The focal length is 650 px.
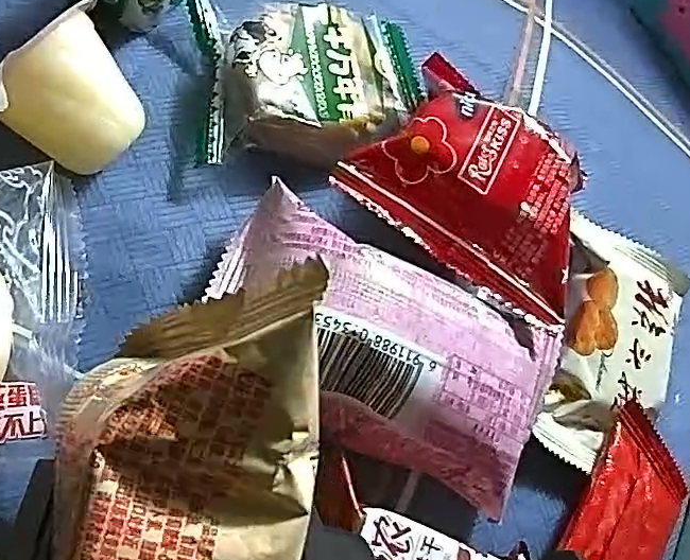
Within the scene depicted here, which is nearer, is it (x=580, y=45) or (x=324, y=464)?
(x=324, y=464)

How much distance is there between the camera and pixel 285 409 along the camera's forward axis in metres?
0.083

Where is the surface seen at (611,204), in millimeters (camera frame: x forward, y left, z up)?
(256, -113, 31)

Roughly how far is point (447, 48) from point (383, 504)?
16.8cm

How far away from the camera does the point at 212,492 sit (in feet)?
0.269

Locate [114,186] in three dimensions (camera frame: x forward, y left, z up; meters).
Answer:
(0.174, 0.064, 0.027)

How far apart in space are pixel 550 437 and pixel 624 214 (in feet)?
0.358

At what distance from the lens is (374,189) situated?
0.175 metres

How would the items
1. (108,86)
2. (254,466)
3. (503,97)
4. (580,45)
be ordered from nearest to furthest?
(254,466) → (108,86) → (503,97) → (580,45)

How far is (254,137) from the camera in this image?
186 mm

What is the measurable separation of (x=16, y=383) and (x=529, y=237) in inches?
5.32

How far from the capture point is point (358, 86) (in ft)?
0.634

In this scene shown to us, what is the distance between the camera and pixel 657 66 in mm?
314

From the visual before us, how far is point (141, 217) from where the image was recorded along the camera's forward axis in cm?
17.4

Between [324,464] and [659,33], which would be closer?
[324,464]

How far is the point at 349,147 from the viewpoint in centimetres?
19.5

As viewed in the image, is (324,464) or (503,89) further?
(503,89)

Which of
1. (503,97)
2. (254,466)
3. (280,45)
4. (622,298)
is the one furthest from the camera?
(503,97)

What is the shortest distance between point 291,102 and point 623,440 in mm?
155

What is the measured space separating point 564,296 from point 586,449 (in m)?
0.061

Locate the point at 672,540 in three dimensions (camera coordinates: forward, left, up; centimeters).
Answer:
(22.4, -13.9, -9.8)

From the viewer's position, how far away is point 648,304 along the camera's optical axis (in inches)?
8.66
